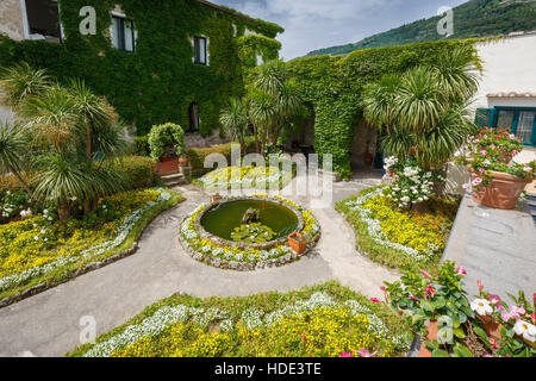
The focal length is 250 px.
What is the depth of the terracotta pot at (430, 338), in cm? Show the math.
Edge pixels: (435, 320), (424, 357)
Real span ≈ 39.8 cm
Apparent span = √((435 − 424)² + (357 − 320)²) = 39 px
Depth = focal length × real span / apparent span = 250 × 39.8 / 39 = 255.1 cm
